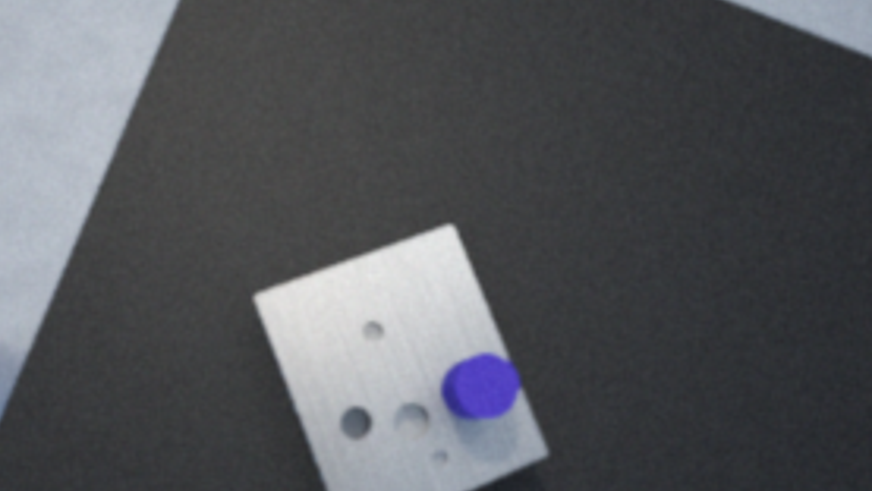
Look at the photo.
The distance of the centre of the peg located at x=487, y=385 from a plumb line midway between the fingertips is 7 cm.
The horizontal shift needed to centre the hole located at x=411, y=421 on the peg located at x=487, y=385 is 3 cm.
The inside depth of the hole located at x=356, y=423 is 3 cm.
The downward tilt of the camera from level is 70°.
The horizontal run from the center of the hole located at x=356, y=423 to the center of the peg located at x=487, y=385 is 6 cm.
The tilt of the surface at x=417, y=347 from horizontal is 0°.
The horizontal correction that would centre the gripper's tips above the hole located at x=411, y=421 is 4 cm.
